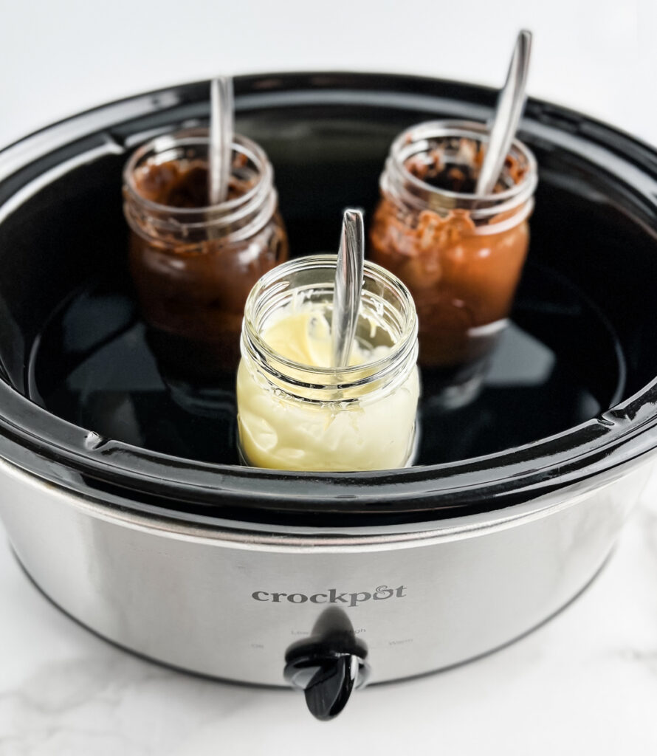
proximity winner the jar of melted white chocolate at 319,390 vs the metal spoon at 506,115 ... the jar of melted white chocolate
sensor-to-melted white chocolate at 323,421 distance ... 57 cm
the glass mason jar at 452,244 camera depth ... 68 cm
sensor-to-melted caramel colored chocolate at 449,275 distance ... 69 cm
